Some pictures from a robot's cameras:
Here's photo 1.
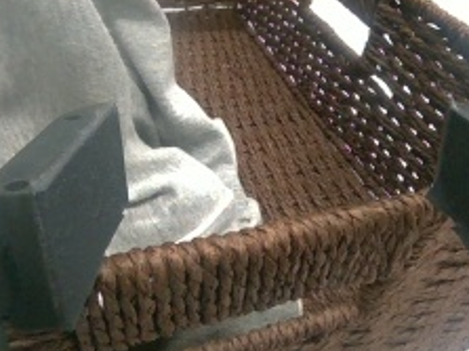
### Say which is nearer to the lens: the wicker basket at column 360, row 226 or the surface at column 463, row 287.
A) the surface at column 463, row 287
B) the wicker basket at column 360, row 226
B

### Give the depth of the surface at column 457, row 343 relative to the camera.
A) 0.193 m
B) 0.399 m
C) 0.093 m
A

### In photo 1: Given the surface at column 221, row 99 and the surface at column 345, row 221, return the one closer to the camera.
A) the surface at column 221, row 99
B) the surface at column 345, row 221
B

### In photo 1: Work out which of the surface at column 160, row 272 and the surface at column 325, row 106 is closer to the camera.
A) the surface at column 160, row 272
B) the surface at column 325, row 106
A

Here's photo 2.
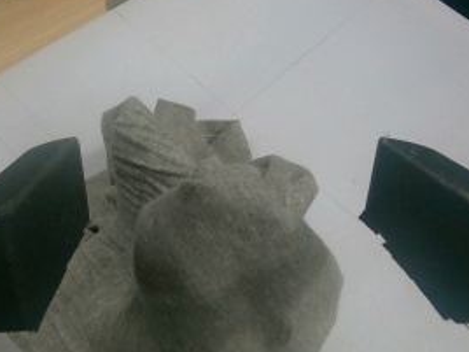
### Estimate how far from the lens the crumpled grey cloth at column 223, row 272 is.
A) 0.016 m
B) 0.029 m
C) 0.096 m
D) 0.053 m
C

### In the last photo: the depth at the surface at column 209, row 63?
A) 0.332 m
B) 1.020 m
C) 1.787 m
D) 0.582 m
A

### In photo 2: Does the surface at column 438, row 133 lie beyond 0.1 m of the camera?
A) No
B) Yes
B

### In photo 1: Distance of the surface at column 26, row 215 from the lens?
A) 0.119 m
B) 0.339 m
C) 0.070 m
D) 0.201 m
C

